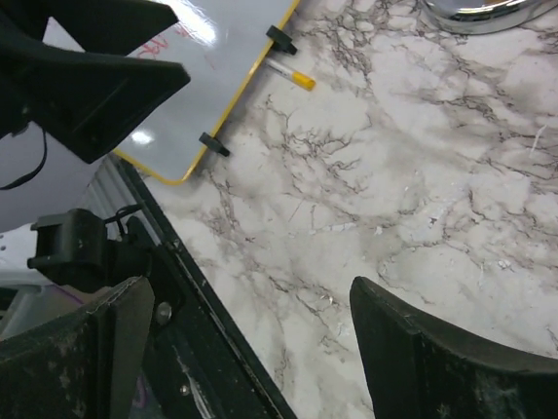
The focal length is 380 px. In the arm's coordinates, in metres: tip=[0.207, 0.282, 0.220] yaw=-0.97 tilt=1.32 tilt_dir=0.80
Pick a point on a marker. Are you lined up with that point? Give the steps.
Marker: pixel (283, 70)
Going straight down, the gripper lands at: (418, 336)
Gap right in the image: about -0.102 m
Gap up in the image: about 0.321 m
Image right, in the arm's axes = (cos(yaw), sin(yaw)) = (cos(-0.97), sin(-0.97)) = (0.565, -0.825)
Image up, in the arm's axes = (-sin(yaw), cos(yaw)) = (0.825, 0.565)
Move = gap right * image right + gap up * image up = -0.102 * (0.565, -0.825) + 0.321 * (0.825, 0.565) = (0.207, 0.266) m
Target = tip + move = (0.207, 0.282) + (0.207, 0.266) = (0.414, 0.548) m
Length of the move = sqrt(0.207^2 + 0.266^2) = 0.337 m
Lined up (within 0.02 m)? 0.337 >= 0.02, so no
